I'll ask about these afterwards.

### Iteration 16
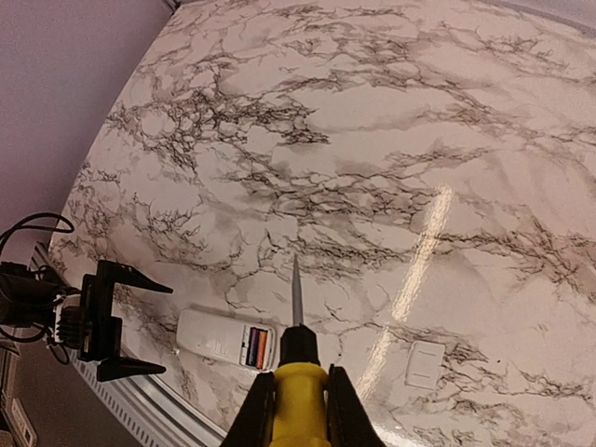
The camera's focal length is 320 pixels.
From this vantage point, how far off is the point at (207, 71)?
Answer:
Around 0.528 meters.
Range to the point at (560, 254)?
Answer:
Estimated at 0.253 meters.
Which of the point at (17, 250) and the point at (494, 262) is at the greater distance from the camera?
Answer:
The point at (17, 250) is further away.

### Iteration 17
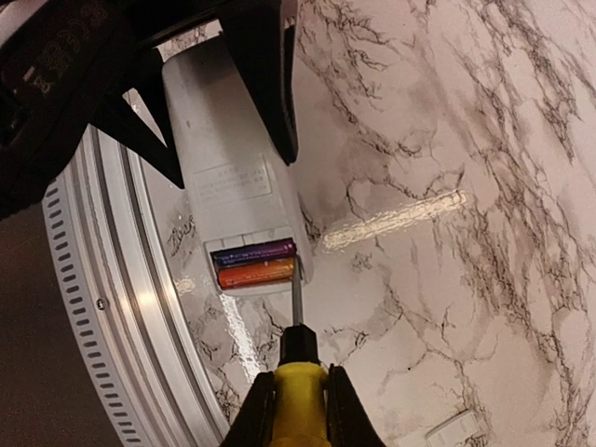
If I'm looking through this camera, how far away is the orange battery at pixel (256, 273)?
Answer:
Somewhere near 0.159 meters.
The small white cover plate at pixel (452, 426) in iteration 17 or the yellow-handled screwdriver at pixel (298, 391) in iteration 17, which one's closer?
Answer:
The yellow-handled screwdriver is closest.
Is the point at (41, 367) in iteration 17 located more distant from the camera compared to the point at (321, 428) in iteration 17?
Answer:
Yes.
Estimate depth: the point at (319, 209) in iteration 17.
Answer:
The depth is 0.240 meters.
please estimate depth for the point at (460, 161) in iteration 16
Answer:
Its depth is about 0.322 meters.
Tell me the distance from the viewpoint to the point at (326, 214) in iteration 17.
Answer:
It's 0.239 meters away.
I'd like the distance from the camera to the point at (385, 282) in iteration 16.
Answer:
It's roughly 0.321 meters from the lens.
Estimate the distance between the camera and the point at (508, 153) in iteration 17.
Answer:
0.231 meters, roughly.
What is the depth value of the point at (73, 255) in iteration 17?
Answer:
About 0.252 meters.
